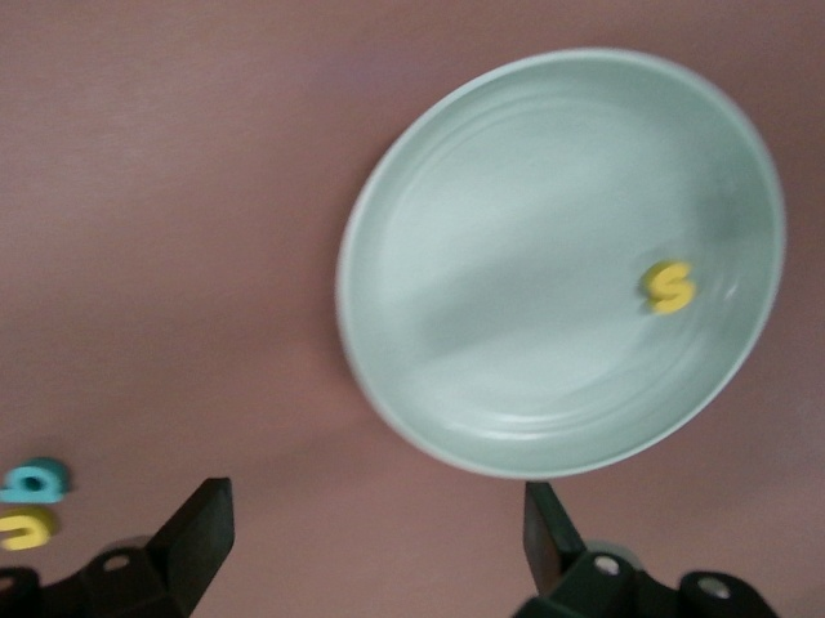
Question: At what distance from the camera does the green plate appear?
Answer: 24 cm

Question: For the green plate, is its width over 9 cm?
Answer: yep

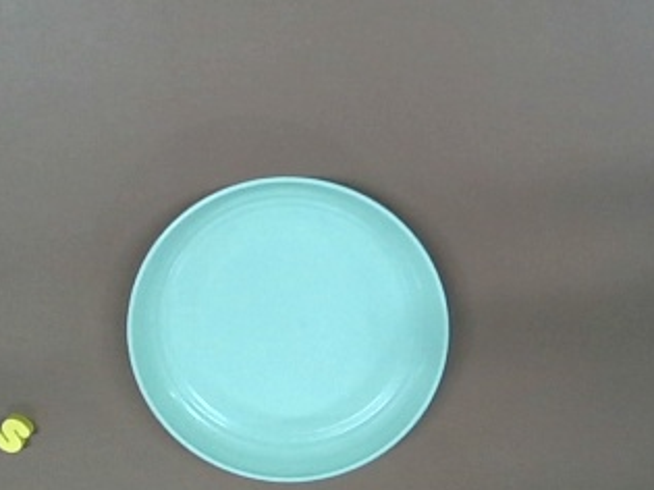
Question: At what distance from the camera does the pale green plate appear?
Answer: 52 cm

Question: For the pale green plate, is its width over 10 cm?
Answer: yep

